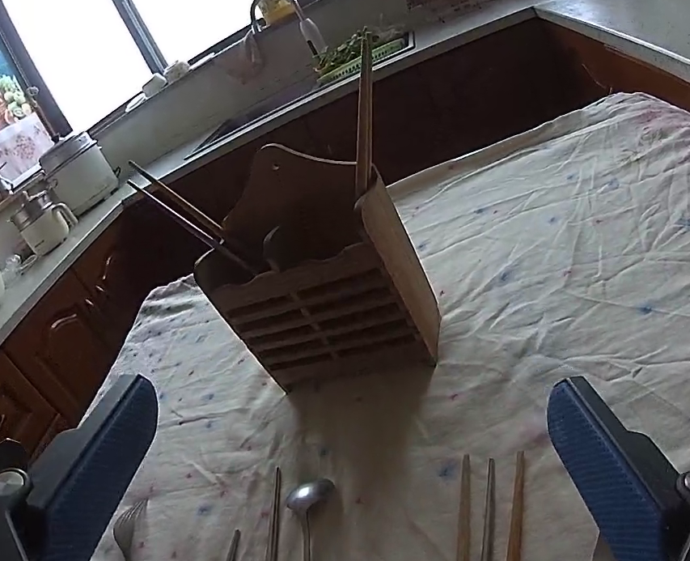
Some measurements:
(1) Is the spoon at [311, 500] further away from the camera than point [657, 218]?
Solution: no
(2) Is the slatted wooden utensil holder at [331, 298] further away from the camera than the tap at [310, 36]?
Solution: no
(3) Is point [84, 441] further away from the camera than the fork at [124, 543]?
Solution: no
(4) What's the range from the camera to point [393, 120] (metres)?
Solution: About 1.322 metres.
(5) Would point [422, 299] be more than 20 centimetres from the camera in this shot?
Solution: yes
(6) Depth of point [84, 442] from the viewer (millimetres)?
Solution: The depth is 85 millimetres.
